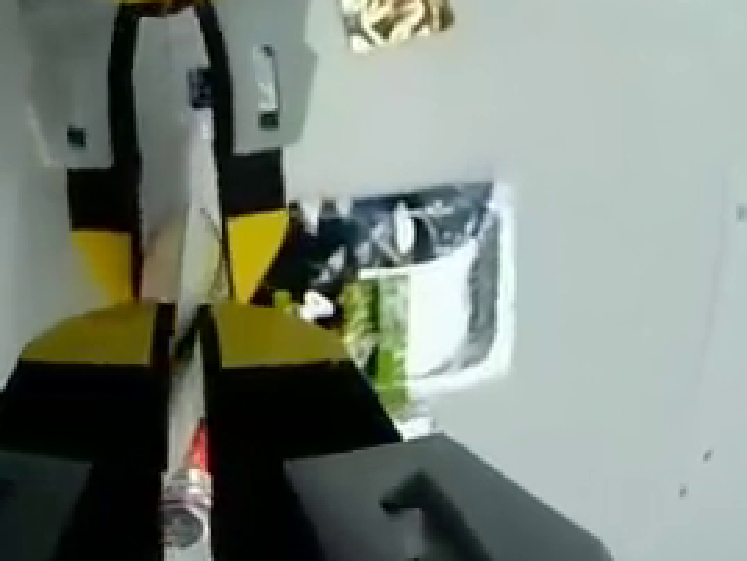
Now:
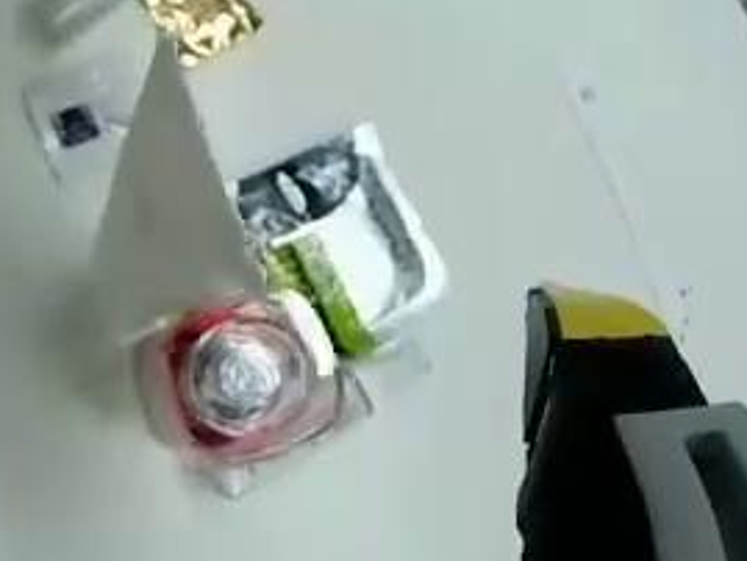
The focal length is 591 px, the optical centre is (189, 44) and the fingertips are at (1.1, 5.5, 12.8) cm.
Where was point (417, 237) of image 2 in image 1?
[503, 312]
